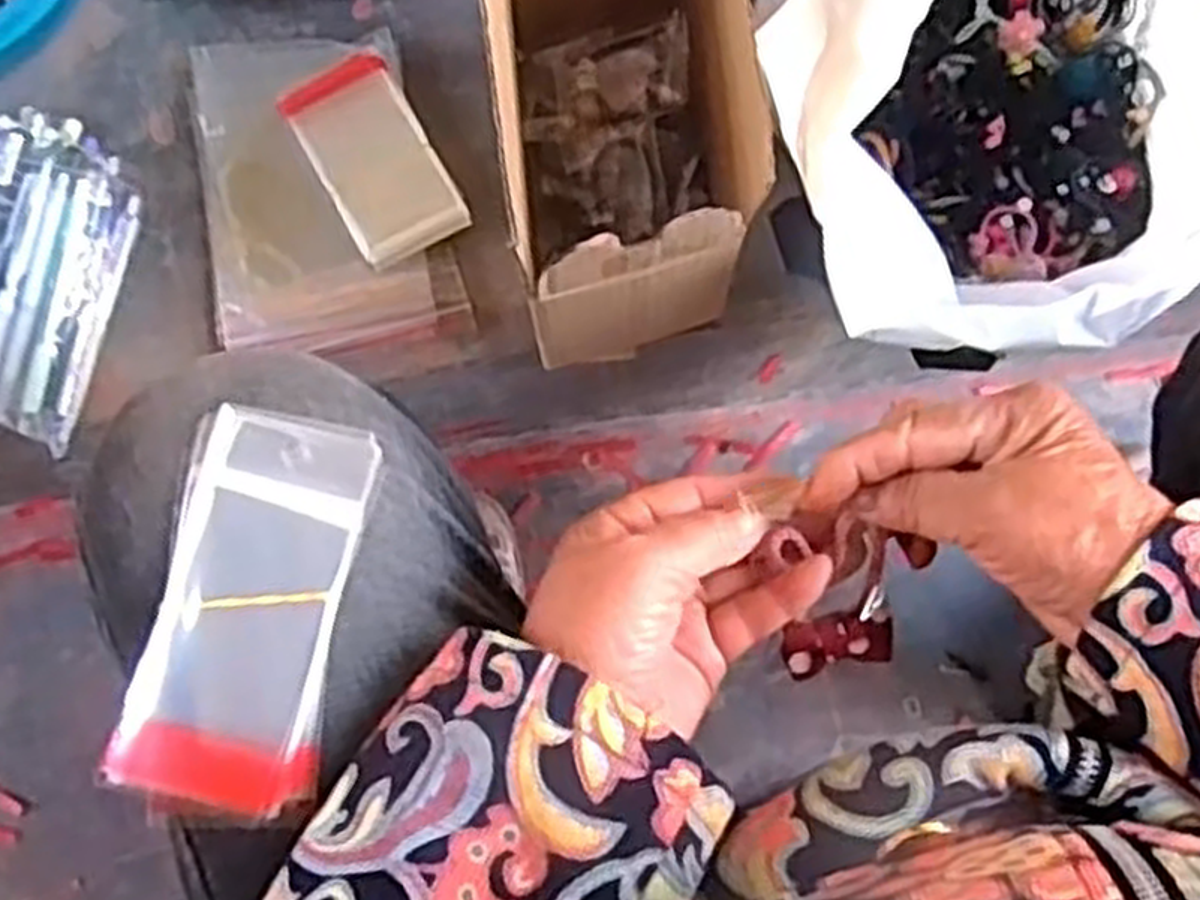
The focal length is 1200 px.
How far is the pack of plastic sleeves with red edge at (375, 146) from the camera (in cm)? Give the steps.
Edge pixels: (322, 69), (427, 250)
Real size: about 12.0 cm
Apparent size = sqrt((427 - 322)^2 + (250 - 69)^2) = 209 px
Depth = focal length * real size / apparent size = 1200 * 12.0 / 209 = 68.9 cm
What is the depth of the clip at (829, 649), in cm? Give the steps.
Edge pixels: (780, 655), (893, 630)
Real size: about 4.1 cm
Apparent size = sqrt((893 - 780)^2 + (655 - 630)^2) = 116 px
Depth = focal length * real size / apparent size = 1200 * 4.1 / 116 = 42.4 cm
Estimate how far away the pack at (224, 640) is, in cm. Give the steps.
Edge pixels: (278, 412), (198, 817)
Real size: about 13.0 cm
Apparent size = sqrt((278 - 198)^2 + (817 - 412)^2) = 413 px
Depth = focal length * real size / apparent size = 1200 * 13.0 / 413 = 37.8 cm
